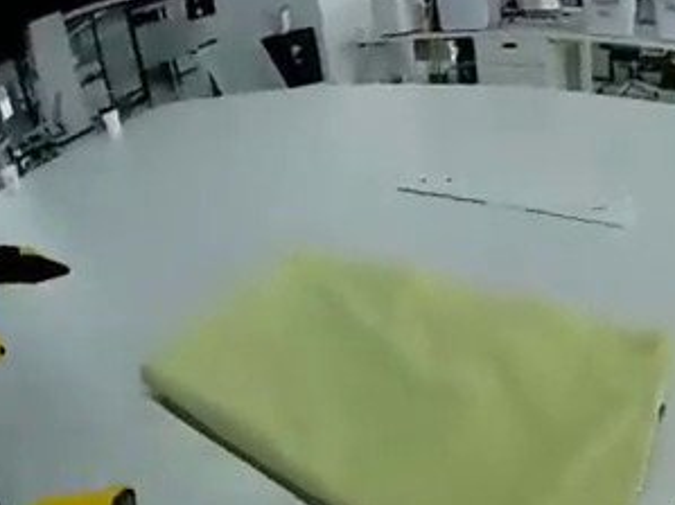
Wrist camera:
Query: What's the depth to point (x=642, y=82), in cm? Format: JSON
Result: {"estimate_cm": 361.1}
Query: Quick sanity check: point (x=168, y=364) more than 20 cm out from the camera? Format: JSON
Result: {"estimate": true}
Query: Which one's further back, point (x=342, y=102) or point (x=165, y=334)? Format: JSON
Result: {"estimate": "point (x=342, y=102)"}
Query: How far away from the viewer does point (x=179, y=116) sit, in cm? Format: JSON
Result: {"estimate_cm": 155.4}
Query: closer to camera: point (x=522, y=418) or point (x=23, y=395)? Format: JSON
Result: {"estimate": "point (x=522, y=418)"}
Query: need distance point (x=168, y=364) to point (x=342, y=102)
(Unit: cm) Format: JSON
Result: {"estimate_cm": 92.9}
